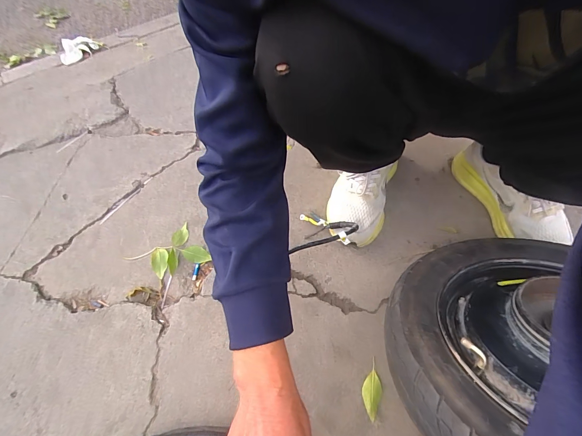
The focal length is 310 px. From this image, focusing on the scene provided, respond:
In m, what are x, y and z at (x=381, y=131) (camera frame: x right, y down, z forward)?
(0.092, -0.088, 0.313)

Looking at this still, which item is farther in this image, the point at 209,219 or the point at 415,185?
the point at 415,185

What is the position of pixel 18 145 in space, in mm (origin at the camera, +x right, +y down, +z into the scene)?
(-742, -198, 841)

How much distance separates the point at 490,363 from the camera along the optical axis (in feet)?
1.066

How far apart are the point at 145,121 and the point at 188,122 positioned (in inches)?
4.94

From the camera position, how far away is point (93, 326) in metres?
0.521

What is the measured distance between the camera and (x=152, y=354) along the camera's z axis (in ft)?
1.601

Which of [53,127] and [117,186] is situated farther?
[53,127]

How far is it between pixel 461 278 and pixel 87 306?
24.57 inches

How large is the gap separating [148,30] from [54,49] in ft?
1.355

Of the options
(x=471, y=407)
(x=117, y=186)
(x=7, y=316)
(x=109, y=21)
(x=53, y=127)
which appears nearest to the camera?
(x=471, y=407)

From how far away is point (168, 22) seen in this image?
1.356m

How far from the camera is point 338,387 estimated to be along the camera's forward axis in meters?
0.447

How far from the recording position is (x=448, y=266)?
448 millimetres

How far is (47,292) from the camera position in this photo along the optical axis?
1.874 feet

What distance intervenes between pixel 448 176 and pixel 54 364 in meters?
0.799

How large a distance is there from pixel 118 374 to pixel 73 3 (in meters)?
1.950

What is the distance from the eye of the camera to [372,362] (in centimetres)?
46.0

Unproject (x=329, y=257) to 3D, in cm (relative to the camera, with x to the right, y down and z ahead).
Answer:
(7.0, 7.3, 56.5)

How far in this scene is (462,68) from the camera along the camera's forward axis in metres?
0.214

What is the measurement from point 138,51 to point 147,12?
1.597 feet

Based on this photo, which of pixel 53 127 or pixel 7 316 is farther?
pixel 53 127

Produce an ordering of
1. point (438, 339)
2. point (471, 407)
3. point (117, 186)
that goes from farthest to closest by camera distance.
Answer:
point (117, 186), point (438, 339), point (471, 407)
